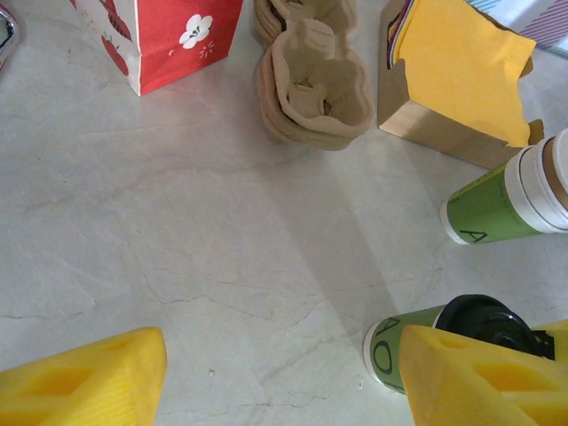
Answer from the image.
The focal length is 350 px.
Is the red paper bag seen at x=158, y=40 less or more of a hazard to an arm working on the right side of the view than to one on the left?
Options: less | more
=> less
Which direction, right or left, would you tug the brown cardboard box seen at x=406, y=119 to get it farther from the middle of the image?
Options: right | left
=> right
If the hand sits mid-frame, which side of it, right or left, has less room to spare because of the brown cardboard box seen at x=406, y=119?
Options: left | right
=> right
